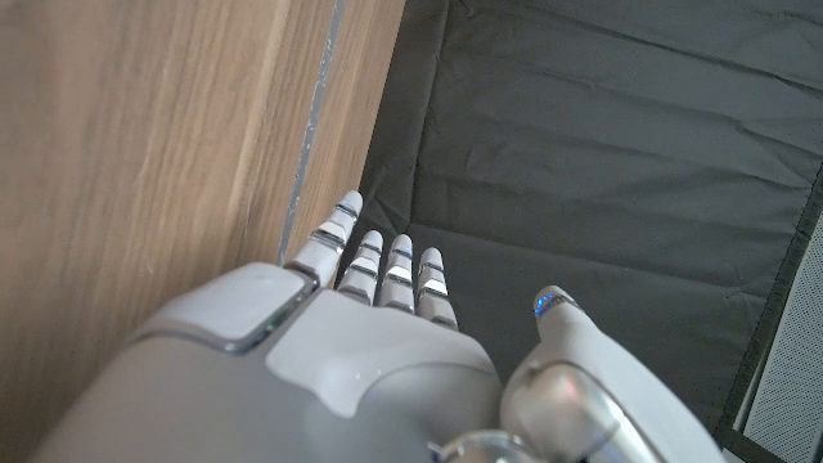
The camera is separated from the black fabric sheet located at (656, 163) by 53.3 cm.
